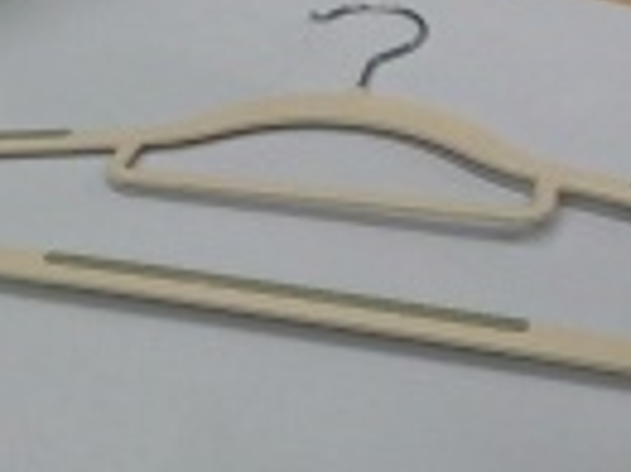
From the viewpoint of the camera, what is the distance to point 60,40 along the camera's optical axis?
1.511 feet

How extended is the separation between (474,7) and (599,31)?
0.055 metres

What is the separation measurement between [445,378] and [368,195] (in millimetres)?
83

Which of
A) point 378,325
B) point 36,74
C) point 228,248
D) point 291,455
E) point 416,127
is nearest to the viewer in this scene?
point 291,455

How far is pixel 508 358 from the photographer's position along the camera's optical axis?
11.58 inches

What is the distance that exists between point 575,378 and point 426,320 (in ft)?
0.143

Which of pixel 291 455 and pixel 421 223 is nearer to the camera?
pixel 291 455

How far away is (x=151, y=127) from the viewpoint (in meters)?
0.393

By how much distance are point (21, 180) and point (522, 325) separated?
18.7cm

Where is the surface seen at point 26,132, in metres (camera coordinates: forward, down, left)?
(0.393, -0.040, 0.111)

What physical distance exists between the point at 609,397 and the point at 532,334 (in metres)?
0.028

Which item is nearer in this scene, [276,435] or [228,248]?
[276,435]

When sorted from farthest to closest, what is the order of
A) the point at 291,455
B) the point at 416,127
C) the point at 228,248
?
the point at 416,127
the point at 228,248
the point at 291,455

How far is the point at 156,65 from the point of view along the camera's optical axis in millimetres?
438

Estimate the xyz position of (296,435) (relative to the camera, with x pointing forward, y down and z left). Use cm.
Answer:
(27.5, 5.2, 0.6)

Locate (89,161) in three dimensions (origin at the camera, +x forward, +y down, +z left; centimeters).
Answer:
(38.3, -2.8, 8.4)

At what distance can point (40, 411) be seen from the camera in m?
0.285

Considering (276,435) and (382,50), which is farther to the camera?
(382,50)

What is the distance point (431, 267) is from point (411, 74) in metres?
0.121

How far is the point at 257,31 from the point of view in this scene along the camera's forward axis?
0.457 meters

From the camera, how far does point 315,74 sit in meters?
0.427

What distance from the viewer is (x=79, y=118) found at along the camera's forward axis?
0.408 metres

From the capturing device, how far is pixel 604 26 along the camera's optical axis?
0.445 metres
